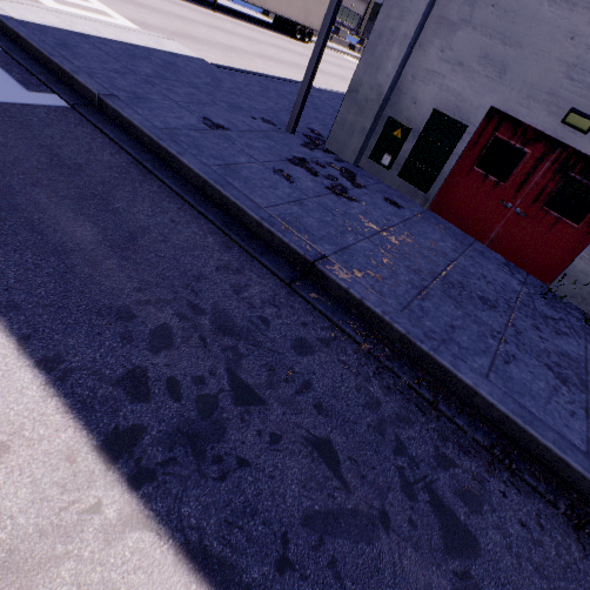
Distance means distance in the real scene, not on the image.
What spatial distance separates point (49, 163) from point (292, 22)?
33.2 metres

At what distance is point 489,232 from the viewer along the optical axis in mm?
7835

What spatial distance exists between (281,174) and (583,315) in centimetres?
612

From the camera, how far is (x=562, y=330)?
241 inches

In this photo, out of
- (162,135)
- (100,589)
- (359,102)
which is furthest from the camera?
(359,102)

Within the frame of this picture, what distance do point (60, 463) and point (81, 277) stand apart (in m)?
1.82

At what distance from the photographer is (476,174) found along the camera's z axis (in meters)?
7.62

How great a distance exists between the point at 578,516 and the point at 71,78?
31.7ft

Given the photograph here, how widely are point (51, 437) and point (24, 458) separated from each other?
0.17 metres

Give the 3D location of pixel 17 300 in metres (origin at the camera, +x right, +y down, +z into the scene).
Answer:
(-2.33, 0.03, 3.34)

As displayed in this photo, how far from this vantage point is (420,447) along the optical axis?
3629 mm

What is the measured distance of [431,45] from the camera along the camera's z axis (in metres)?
7.23

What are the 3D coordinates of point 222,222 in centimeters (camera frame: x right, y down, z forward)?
(-99, -102, 526)

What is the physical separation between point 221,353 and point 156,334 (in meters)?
0.61

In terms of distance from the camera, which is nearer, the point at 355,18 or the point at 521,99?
the point at 521,99

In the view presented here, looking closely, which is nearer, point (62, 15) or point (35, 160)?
point (35, 160)

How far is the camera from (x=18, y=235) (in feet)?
12.7

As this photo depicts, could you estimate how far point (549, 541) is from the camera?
334 cm

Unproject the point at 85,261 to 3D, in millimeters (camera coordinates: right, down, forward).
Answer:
(-2105, -352, 3932)

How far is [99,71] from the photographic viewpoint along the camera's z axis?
7.44 m

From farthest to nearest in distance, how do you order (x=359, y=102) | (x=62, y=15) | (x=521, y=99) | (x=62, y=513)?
(x=62, y=15), (x=359, y=102), (x=521, y=99), (x=62, y=513)

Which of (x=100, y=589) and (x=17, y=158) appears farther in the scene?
(x=17, y=158)

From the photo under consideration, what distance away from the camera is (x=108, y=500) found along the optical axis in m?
2.50
